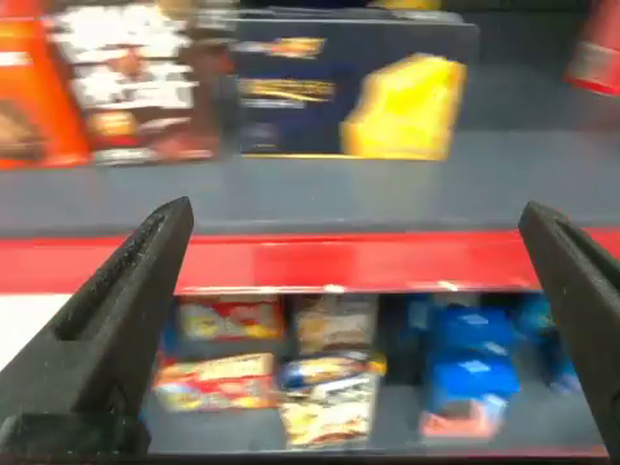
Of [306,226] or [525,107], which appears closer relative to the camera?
[306,226]

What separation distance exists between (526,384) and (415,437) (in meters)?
0.20

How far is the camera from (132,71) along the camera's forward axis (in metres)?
0.29

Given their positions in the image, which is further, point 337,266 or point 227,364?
point 227,364

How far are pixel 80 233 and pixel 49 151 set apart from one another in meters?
0.09

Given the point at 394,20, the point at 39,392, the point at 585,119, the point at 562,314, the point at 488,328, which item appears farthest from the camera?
the point at 488,328

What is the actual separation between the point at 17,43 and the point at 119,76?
0.205ft

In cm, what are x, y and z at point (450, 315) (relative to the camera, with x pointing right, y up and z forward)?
(19.2, -11.3, 57.2)

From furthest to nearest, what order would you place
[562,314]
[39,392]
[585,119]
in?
[585,119] → [562,314] → [39,392]

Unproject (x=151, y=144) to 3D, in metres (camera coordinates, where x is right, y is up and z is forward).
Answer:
(-0.119, 0.067, 0.324)

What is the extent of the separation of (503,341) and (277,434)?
33.2cm

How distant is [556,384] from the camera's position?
0.62m

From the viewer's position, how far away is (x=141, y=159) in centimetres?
33.2

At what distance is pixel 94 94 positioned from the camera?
29.7 centimetres

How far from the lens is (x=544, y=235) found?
0.360 feet

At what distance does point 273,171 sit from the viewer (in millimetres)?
333

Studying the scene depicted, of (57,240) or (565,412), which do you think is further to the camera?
(565,412)

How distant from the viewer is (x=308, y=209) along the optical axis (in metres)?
0.30

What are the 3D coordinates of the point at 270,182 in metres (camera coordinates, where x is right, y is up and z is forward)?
(-0.029, 0.038, 0.322)

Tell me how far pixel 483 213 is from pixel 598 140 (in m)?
0.17

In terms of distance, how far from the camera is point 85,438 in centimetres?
6.2

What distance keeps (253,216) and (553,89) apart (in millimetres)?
362

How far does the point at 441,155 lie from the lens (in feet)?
1.15
